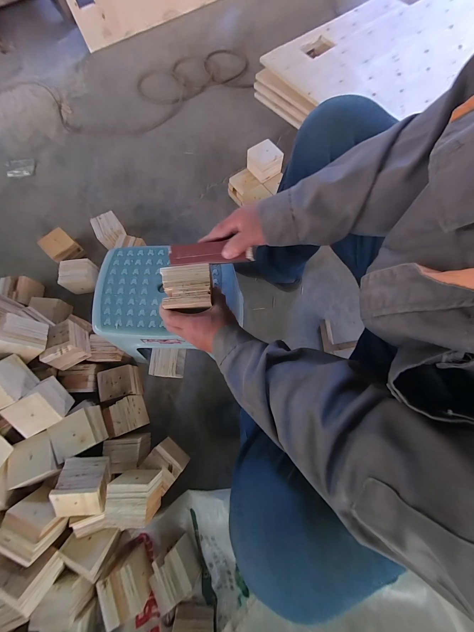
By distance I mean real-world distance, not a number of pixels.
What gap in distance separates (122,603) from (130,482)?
31.4 centimetres

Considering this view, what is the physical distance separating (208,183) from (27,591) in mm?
1328

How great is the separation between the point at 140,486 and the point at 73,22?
2423mm

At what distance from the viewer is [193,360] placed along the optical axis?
2.533 feet

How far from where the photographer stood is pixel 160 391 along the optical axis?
0.78 m

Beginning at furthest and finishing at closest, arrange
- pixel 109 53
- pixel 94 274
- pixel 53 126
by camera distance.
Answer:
1. pixel 109 53
2. pixel 53 126
3. pixel 94 274

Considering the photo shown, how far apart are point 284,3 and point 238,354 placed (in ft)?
7.23

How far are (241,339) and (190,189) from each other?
34.52 inches

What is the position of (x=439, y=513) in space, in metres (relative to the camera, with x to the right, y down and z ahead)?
(0.121, 0.118, 0.143)

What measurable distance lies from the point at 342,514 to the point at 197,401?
1.999ft

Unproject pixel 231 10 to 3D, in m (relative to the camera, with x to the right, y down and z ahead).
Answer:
(-0.032, -1.800, 1.413)

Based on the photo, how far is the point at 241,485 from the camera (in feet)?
0.93

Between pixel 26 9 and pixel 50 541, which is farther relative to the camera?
pixel 26 9

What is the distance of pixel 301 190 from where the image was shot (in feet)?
1.15

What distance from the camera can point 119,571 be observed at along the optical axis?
0.62 meters

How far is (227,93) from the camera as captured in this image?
1.17 meters

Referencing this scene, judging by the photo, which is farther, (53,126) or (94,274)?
(53,126)

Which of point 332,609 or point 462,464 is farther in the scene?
point 332,609

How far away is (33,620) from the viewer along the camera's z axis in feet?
1.91

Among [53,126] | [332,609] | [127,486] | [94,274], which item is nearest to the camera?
[332,609]

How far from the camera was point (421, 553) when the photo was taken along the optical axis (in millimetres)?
160

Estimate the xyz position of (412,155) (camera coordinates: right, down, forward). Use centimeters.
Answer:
(20.9, -19.2, 28.6)

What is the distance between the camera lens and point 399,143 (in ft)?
0.99
